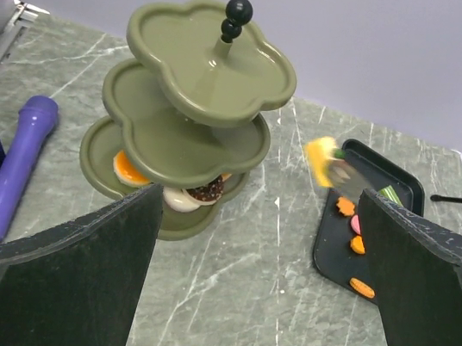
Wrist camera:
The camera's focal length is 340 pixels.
> Pulling a string tight with the orange pastry at (x=129, y=176) as the anchor and the brown pastry at (x=206, y=194) as the far end, which way does it stretch in the image, right or left?
[1] right
[2] left
[1]
> Suppose a light puff of air blows the brown pastry at (x=206, y=194) slightly toward the camera's left. Do the brown pastry at (x=206, y=194) and the orange pastry at (x=129, y=176) end up closer together or further apart?
[1] closer together
[2] further apart
[1]
